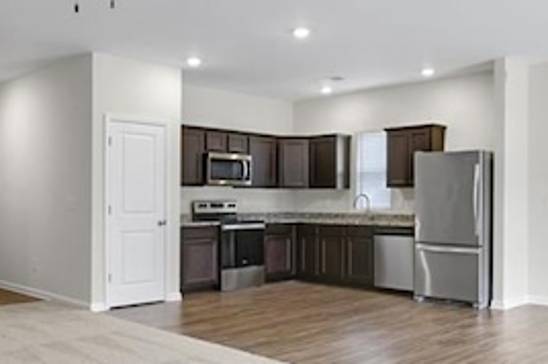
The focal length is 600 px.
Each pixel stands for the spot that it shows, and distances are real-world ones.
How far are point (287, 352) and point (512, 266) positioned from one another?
10.8ft

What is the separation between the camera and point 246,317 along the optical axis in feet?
19.1

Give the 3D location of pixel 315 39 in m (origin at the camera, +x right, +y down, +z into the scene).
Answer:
(0.40, -1.34, 5.81)

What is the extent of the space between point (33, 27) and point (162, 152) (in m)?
1.98

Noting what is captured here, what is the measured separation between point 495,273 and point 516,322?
87cm

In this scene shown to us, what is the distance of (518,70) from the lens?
674 centimetres

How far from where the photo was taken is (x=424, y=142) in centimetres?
765

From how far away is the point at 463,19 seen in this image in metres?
5.15

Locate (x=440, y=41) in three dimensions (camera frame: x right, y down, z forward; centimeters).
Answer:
(160, -133, 588)

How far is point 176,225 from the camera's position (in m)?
6.96

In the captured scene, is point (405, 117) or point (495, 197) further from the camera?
point (405, 117)

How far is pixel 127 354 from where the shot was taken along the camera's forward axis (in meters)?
4.28

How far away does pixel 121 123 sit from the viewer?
651 cm

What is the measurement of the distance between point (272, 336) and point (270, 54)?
2.97 meters

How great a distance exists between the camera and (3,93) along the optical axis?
7960mm

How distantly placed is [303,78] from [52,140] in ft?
10.2

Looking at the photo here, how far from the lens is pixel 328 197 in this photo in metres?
9.05

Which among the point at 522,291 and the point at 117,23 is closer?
the point at 117,23

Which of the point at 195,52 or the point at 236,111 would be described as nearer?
the point at 195,52

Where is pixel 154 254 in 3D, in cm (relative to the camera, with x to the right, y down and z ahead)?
(-135, 84, 675)

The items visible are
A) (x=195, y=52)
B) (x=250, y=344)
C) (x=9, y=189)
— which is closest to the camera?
(x=250, y=344)

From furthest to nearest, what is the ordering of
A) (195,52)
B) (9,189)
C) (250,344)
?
(9,189) > (195,52) > (250,344)

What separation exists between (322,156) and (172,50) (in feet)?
10.7
